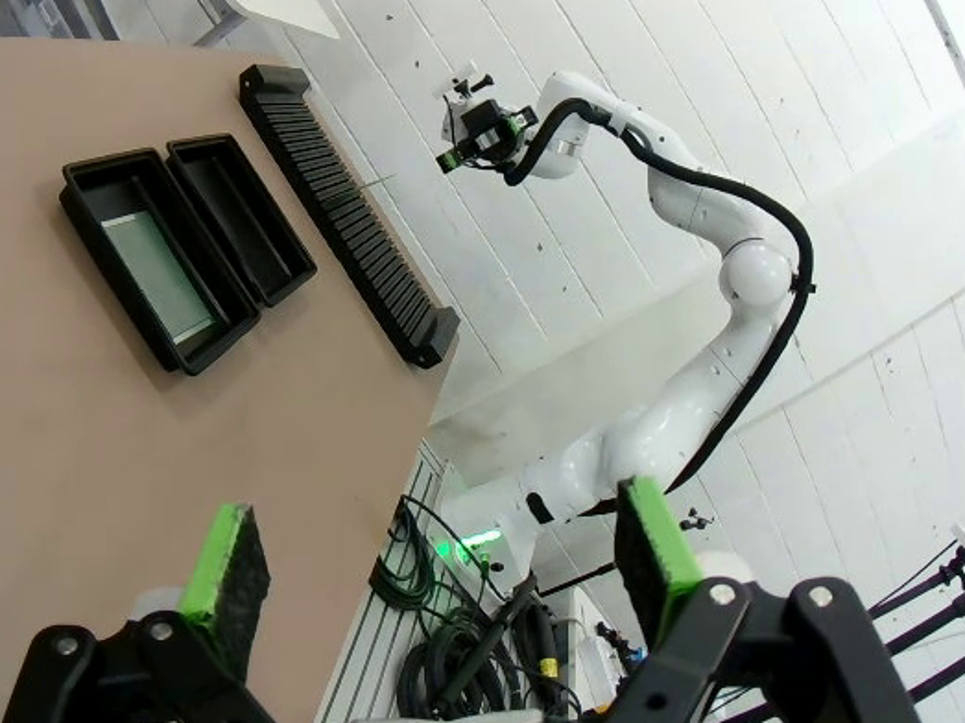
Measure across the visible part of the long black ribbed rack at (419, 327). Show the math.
Physical size ≈ 46.1 cm
Edges: (258, 67), (442, 358)
Apparent size = √((442 − 258)² + (358 − 67)²) = 344 px
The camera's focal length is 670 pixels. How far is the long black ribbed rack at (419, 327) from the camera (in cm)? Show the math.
Depth = focal length × physical size / apparent size = 670 × 46.1 / 344 = 89.8 cm
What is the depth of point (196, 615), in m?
0.100
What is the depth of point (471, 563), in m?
1.002
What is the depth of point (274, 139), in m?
0.838
